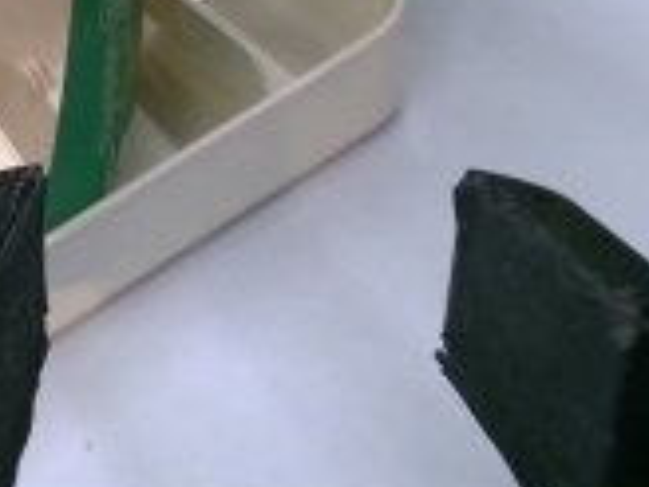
Prompt: Would you say point (x=631, y=421) lies more than 0.04 metres from where the camera is?
1. Yes
2. No
Response: 1. Yes

Prompt: Point (x=389, y=473) — depth?
1. 0.244 metres
2. 0.135 metres
Response: 1. 0.244 metres

Prompt: How far is point (x=267, y=374) from me, looking through this camera?
1. 0.267 metres
2. 0.153 metres
3. 0.811 metres
4. 0.466 metres
Response: 1. 0.267 metres

Prompt: Estimate the camera's range to point (x=271, y=136).
1. 0.562 metres
2. 0.277 metres
Response: 2. 0.277 metres

Prompt: How far back from the lens is point (x=370, y=53)?
1. 0.278 metres
2. 0.584 metres
3. 0.133 metres
4. 0.063 metres
Response: 1. 0.278 metres

Prompt: Camera distance of point (x=449, y=247)?
1. 0.285 metres
2. 0.621 metres
Response: 1. 0.285 metres

Prompt: How far back from the lens is point (x=231, y=334)?
1. 0.149 metres
2. 0.966 metres
3. 0.518 metres
4. 0.278 metres
Response: 4. 0.278 metres

Prompt: Next, the distance between point (x=389, y=473) and point (x=271, y=136).
1. 0.106 metres
2. 0.060 metres
Response: 1. 0.106 metres

